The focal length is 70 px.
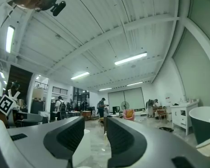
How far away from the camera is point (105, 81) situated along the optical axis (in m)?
5.141

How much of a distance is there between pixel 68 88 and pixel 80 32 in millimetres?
5577

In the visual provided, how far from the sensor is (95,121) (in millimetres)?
4816

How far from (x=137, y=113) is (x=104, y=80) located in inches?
163.19

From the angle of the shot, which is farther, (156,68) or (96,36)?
(156,68)

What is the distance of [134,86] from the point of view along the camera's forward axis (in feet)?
20.295

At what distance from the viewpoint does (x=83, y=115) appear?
5.112m

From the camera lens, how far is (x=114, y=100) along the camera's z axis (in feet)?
22.345

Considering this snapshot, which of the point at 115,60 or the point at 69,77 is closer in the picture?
the point at 115,60

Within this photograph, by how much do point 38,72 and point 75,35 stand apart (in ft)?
9.509

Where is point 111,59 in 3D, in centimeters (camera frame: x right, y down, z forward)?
(29.7, -102.6, 276.6)

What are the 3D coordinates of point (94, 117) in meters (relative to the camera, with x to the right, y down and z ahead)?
(-0.908, 2.996, 5.667)

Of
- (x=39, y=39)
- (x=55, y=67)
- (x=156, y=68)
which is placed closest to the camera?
(x=39, y=39)

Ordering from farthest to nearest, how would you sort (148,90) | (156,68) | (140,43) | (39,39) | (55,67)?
(148,90) > (156,68) > (55,67) > (140,43) > (39,39)

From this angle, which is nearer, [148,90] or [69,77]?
[69,77]

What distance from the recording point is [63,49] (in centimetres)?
193.4

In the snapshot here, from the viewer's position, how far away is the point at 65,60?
7.356ft

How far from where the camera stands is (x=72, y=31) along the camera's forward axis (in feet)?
4.664

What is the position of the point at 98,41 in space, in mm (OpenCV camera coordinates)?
(-151, -1163, 1686)

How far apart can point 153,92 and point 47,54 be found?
7.339 meters

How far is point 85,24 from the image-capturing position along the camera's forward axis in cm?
131.6

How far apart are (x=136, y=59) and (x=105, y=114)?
5516 millimetres

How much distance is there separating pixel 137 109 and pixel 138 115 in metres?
0.557
